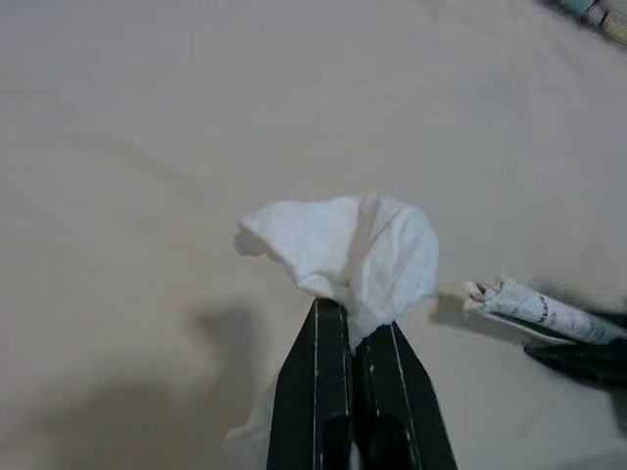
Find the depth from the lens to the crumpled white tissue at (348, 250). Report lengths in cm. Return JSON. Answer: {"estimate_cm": 9.9}
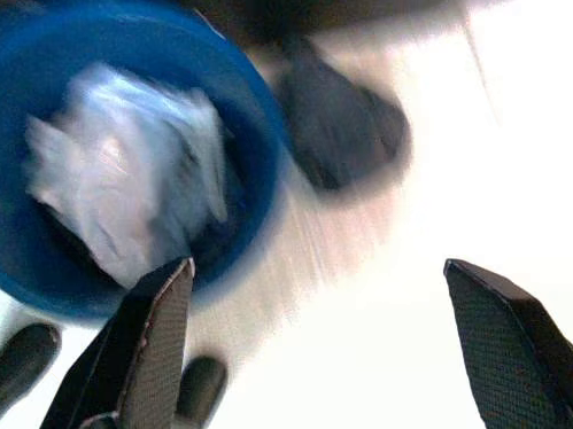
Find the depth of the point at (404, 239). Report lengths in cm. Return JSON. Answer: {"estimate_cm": 70.4}
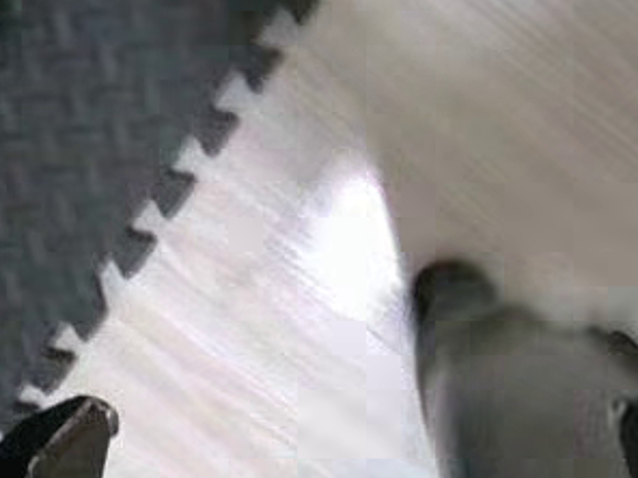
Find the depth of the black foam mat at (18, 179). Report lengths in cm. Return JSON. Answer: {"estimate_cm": 61.7}
